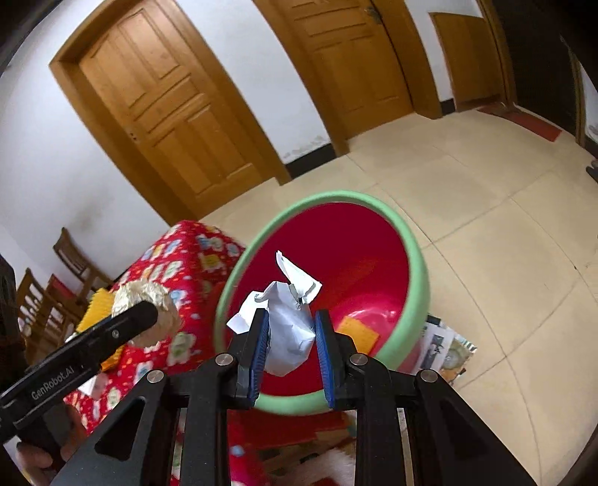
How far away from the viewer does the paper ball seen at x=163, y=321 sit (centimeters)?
About 14cm.

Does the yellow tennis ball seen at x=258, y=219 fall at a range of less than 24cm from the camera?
No yellow tennis ball in this image.

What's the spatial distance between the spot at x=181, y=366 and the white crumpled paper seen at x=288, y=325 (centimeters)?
About 13cm.

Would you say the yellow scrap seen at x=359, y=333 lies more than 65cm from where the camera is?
Nope.

